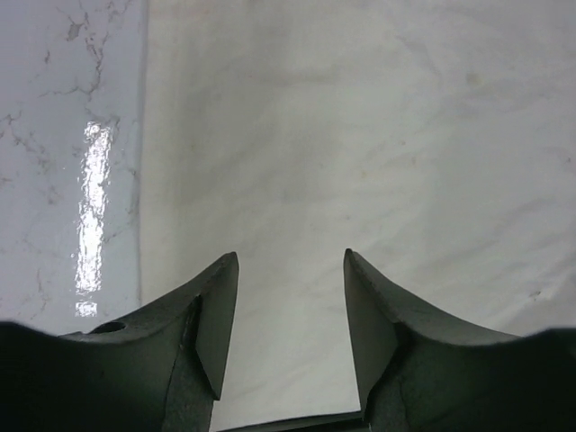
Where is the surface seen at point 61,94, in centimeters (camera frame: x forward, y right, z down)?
(20.8, -13.8, -7.3)

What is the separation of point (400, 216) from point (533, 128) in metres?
0.17

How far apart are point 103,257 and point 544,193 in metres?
0.42

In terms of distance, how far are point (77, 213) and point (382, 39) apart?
251 millimetres

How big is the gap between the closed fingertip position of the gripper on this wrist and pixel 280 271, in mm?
138

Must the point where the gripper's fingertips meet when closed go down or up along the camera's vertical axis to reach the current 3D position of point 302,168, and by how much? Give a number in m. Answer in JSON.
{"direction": "up", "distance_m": 0.056}

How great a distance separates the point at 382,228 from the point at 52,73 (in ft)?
0.85

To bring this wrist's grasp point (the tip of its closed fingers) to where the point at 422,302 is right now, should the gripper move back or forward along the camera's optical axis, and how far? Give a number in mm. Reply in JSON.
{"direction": "back", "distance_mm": 59}

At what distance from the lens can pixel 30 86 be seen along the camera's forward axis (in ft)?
0.66

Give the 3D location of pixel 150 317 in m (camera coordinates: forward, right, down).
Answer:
(0.082, -0.033, 0.023)

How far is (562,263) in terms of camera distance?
41.1 centimetres

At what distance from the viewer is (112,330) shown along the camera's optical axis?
7.2 centimetres

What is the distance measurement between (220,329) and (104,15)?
0.657ft

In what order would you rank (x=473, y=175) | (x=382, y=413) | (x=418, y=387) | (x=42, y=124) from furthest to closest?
1. (x=473, y=175)
2. (x=42, y=124)
3. (x=382, y=413)
4. (x=418, y=387)

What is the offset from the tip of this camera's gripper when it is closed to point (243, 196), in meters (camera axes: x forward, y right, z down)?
(0.111, -0.035, -0.034)

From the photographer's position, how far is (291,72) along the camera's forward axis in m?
0.25

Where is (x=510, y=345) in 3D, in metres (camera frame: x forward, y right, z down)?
(0.040, 0.025, 0.015)

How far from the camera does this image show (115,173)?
227 millimetres

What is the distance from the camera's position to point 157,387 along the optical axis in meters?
0.07

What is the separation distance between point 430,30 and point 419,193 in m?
0.13

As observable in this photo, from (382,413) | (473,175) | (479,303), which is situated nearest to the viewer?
(382,413)

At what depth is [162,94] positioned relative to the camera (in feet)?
0.74

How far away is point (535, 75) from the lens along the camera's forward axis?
0.33m

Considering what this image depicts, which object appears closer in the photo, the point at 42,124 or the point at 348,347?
the point at 42,124

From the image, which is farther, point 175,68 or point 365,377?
point 175,68

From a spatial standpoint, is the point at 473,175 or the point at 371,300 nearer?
the point at 371,300

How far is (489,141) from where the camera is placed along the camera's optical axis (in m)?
0.33
